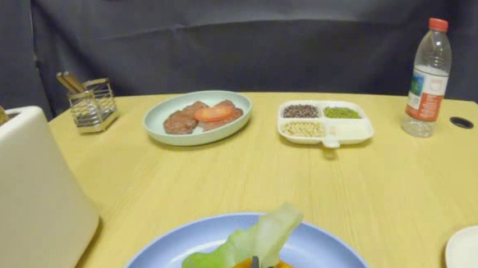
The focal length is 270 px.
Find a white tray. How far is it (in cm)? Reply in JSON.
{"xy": [344, 130], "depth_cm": 42.4}
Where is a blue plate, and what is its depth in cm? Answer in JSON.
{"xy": [315, 251], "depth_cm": 20.8}
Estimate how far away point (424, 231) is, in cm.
23.9
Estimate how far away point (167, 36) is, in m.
0.658
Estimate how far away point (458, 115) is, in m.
0.506
